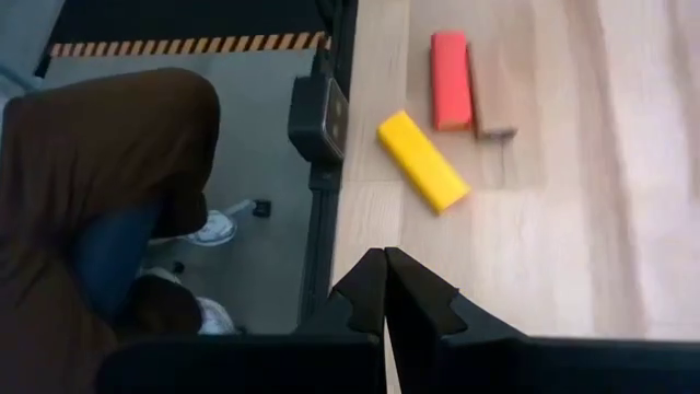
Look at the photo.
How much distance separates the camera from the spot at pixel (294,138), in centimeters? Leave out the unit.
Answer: 22.0
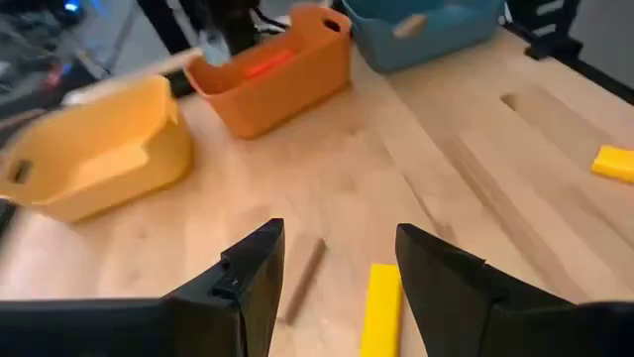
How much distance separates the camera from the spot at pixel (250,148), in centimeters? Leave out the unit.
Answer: 41.2
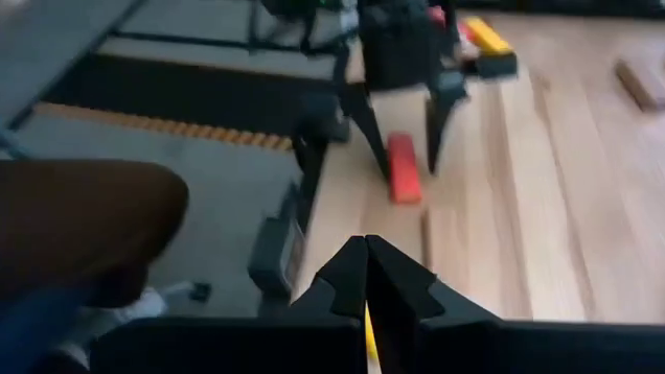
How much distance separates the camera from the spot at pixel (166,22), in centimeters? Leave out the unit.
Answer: 203.1
